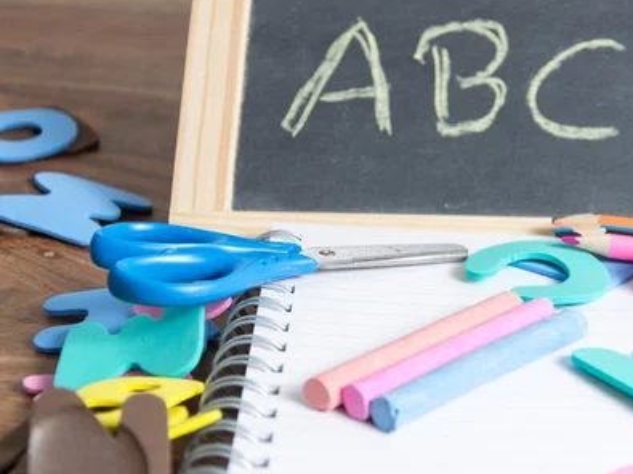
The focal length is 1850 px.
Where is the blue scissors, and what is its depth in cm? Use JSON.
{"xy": [228, 263], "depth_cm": 60.1}
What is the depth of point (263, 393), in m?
0.551
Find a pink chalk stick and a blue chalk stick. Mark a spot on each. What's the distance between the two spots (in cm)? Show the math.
Pink chalk stick: at (403, 349), depth: about 56.4 cm
Blue chalk stick: at (476, 369), depth: about 55.8 cm
Gap across the image: about 2.3 cm
Depth gap = 56.4 - 55.8 = 0.6 cm
Distance = sqrt(gap across the image^2 + depth gap^2) = sqrt(2.3^2 + 0.6^2) = 2.4 cm
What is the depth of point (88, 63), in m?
0.811
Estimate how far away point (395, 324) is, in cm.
59.0
